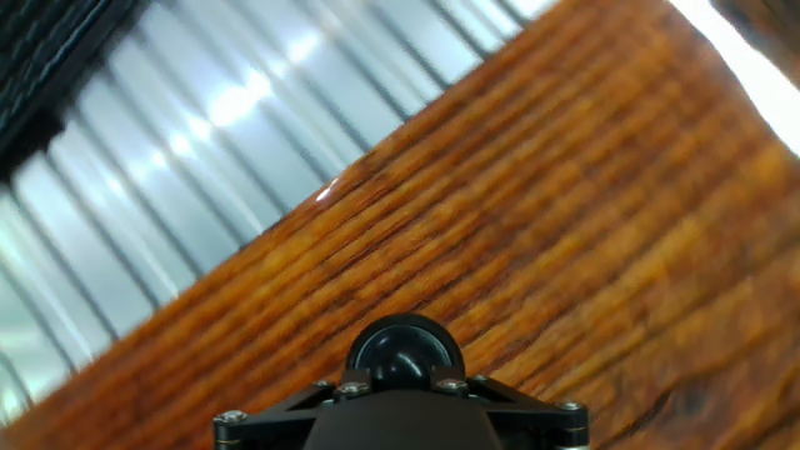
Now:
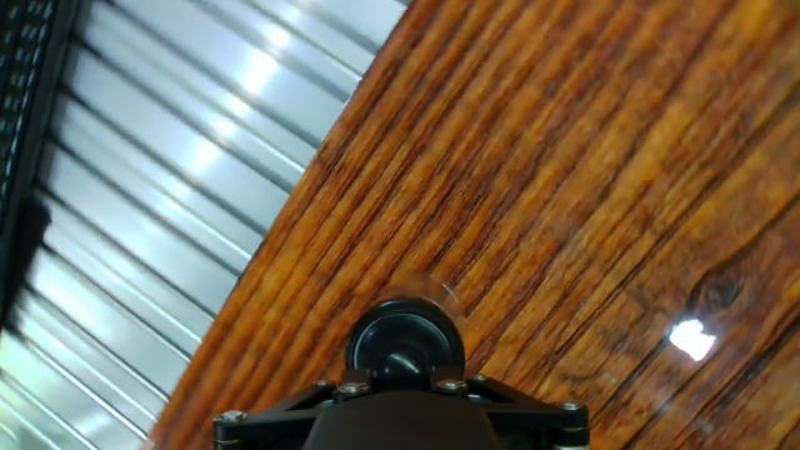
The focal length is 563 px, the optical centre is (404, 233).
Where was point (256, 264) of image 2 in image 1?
[266, 238]
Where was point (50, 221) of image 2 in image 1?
[63, 131]
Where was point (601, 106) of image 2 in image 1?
[630, 202]
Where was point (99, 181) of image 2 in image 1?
[134, 109]
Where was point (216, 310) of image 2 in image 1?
[205, 267]
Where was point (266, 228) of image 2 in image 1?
[289, 207]
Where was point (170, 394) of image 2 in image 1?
[121, 336]
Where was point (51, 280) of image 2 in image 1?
[39, 187]
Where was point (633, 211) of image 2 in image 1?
[632, 302]
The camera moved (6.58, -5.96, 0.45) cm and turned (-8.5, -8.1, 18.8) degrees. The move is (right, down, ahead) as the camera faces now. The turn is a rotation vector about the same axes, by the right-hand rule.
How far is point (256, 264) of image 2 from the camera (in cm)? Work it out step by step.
In image 1: (266, 238)
Lens distortion: small
Corrected for the turn = (266, 238) rotated by (8.5, 8.1, -18.8) degrees = (342, 187)
Parallax in x = 342 - 256 = 86 px
Pixels from centre = 342 - 404 = -62 px
Depth = (focal length * move right - pixels from centre * move ahead) / parallax = (563 * 6.58 - (-62) * 0.45) / 86 = (3704.54 - (-27.9)) / 86 = 3732.44 / 86 = 43.4 cm
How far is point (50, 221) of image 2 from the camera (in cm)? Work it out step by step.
In image 1: (63, 131)
Lens distortion: small
Corrected for the turn = (63, 131) rotated by (8.5, 8.1, -18.8) degrees = (130, 153)
Parallax in x = 130 - 50 = 80 px
Pixels from centre = 130 - 404 = -274 px
Depth = (focal length * move right - pixels from centre * move ahead) / parallax = (563 * 6.58 - (-274) * 0.45) / 80 = (3704.54 - (-123.3)) / 80 = 3827.84 / 80 = 47.8 cm
